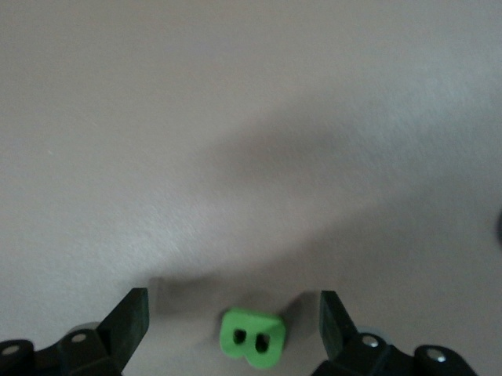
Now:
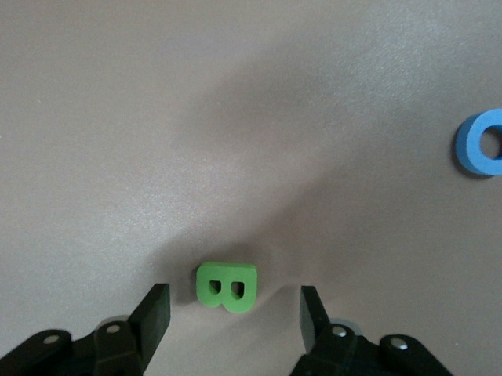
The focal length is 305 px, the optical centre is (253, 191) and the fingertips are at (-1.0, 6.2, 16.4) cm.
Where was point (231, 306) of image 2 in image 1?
[254, 360]
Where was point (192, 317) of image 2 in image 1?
[208, 362]
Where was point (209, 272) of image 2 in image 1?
[234, 320]
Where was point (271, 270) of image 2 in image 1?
[299, 324]
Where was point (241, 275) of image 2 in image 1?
[267, 326]
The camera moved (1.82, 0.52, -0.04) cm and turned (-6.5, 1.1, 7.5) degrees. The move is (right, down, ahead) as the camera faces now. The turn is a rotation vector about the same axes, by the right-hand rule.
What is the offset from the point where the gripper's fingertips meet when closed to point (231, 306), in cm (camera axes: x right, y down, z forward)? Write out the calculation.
In image 1: (254, 360)
Lens distortion: small
Without the rotation = (254, 360) rotated by (6.5, -1.1, -7.5) degrees = (267, 316)
Shift in x = 267 − 231 = 36 px
Pixels from centre = 267 − 253 = 14 px
Depth = (focal length × move right − pixels from centre × move ahead) / shift = (305 × 1.82 − 14 × (-0.04)) / 36 = (555.1 − (-0.56)) / 36 = 555.66 / 36 = 15.4 cm
Right of the camera = (x − centre x) × depth / focal length = (231 − 253) × 15.4 / 305 = -1.1 cm
Down from the camera = (y − centre y) × depth / focal length = (306 − 191) × 15.4 / 305 = 5.8 cm
Offset = (right, down, depth) − fingertips = (-1.1, 5.8, 15.4) − (-1.0, 6.2, 16.4) = (-0.1, -0.4, -1.0) cm
Is that point where the fingertips would close? yes
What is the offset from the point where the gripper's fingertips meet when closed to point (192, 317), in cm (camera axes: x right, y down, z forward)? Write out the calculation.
In image 1: (208, 362)
Lens distortion: small
Without the rotation = (208, 362) rotated by (6.5, -1.1, -7.5) degrees = (224, 324)
Shift in x = 224 − 192 = 32 px
Pixels from centre = 224 − 253 = -29 px
Depth = (focal length × move right − pixels from centre × move ahead) / shift = (305 × 1.82 − (-29) × (-0.04)) / 32 = (555.1 − 1.16) / 32 = 553.94 / 32 = 17.3 cm
Right of the camera = (x − centre x) × depth / focal length = (192 − 253) × 17.3 / 305 = -3.5 cm
Down from the camera = (y − centre y) × depth / focal length = (317 − 191) × 17.3 / 305 = 7.1 cm
Offset = (right, down, depth) − fingertips = (-3.5, 7.1, 17.3) − (-1.0, 6.2, 16.4) = (-2.5, 0.9, 0.9) cm
Is that point where the fingertips would close? maybe
